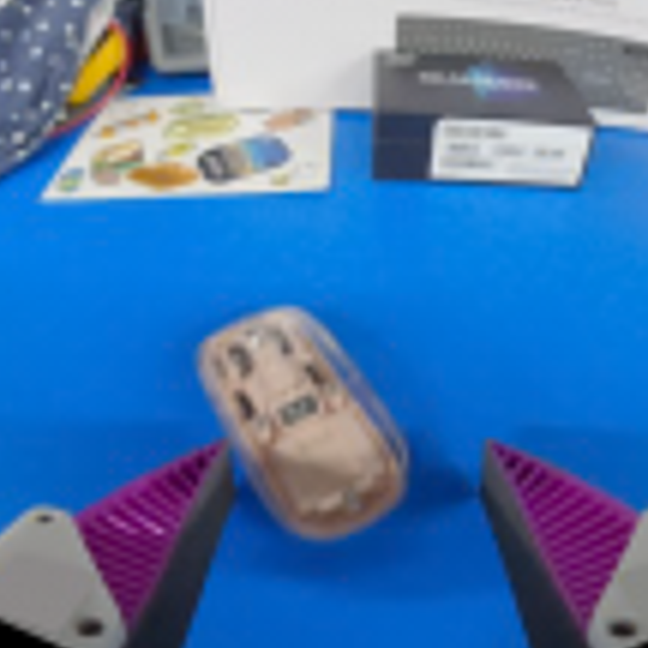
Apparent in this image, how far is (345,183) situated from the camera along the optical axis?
1.093ft

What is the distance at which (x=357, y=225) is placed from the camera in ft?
1.00

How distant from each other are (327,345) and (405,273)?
76mm

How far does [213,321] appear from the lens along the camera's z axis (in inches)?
10.39

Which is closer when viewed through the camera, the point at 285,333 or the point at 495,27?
the point at 285,333

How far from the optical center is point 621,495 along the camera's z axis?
19.0 cm

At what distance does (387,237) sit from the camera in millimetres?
299

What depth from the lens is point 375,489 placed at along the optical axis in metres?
0.19

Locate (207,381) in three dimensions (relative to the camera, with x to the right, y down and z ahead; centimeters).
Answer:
(-5.2, 2.6, 23.0)

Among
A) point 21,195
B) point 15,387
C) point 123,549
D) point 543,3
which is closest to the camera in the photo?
point 123,549

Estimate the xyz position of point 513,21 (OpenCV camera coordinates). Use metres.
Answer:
(0.137, -0.215, 0.315)

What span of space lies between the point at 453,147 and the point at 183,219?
0.574 feet

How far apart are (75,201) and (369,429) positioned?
0.27 m

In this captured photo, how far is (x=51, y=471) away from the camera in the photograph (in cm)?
21.0

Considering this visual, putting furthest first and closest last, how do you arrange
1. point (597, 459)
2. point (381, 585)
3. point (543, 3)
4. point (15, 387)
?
point (543, 3)
point (15, 387)
point (597, 459)
point (381, 585)

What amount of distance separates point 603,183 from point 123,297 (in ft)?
1.06

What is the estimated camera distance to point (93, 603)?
78 millimetres

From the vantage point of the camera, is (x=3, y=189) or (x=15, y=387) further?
(x=3, y=189)

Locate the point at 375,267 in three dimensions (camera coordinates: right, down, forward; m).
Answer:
(0.028, -0.031, 0.283)

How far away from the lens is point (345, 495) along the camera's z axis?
190mm

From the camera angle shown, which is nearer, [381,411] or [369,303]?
[381,411]

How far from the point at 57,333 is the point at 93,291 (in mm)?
34

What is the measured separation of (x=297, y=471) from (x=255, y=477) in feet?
0.06
